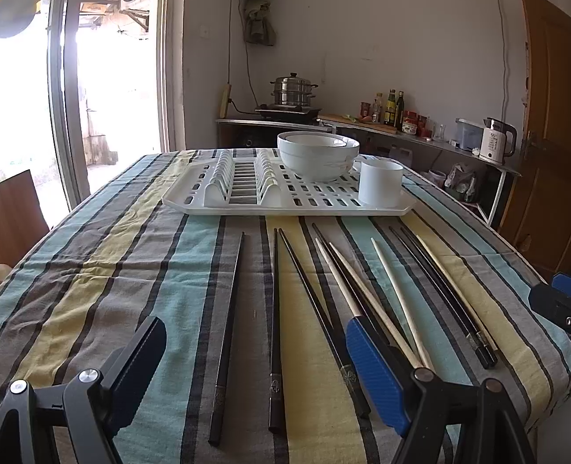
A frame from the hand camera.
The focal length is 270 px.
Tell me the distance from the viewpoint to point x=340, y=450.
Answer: 0.114 m
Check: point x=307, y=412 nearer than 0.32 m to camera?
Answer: yes
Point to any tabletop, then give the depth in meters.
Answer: x=92, y=272, 0.228 m
